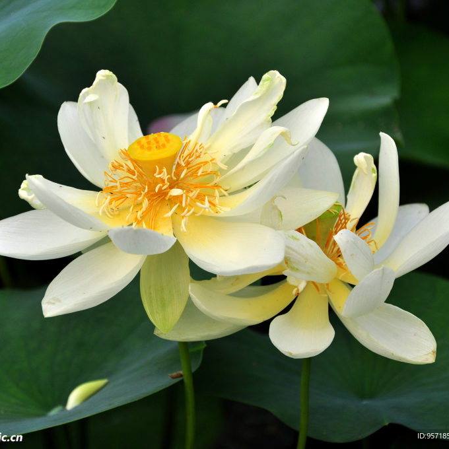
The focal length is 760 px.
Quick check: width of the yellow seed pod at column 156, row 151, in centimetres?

I'd estimate 2.7 cm.

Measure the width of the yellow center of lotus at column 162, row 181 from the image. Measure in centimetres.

About 6.8 cm across.

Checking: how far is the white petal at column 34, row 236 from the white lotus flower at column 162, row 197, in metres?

About 0.071 m, straight-line.

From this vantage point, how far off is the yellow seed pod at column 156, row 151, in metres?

The yellow seed pod at column 156, row 151 sits about 0.399 m away.

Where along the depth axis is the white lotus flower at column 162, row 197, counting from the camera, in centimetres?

41.0 cm.

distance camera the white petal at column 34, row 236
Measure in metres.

Its depth is about 0.384 m.

